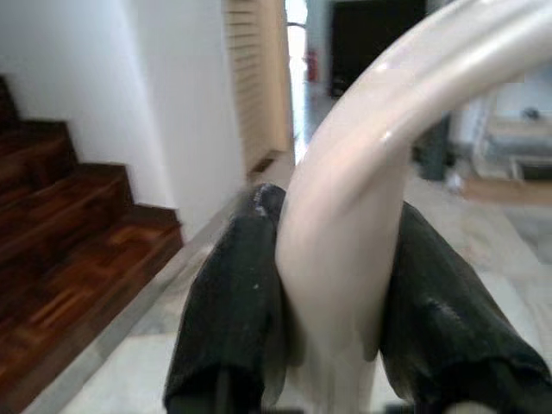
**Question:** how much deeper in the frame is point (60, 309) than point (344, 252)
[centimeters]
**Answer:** 84.1 cm

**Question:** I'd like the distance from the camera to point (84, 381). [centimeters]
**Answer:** 89.3 cm

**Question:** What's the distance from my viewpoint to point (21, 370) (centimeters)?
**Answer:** 78.6 cm

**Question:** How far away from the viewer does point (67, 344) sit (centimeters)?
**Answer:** 84.8 cm

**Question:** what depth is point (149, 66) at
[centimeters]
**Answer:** 100.3 cm

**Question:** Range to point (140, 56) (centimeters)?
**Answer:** 96.3 cm

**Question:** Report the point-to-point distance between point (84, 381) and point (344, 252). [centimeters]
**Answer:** 107.6 cm

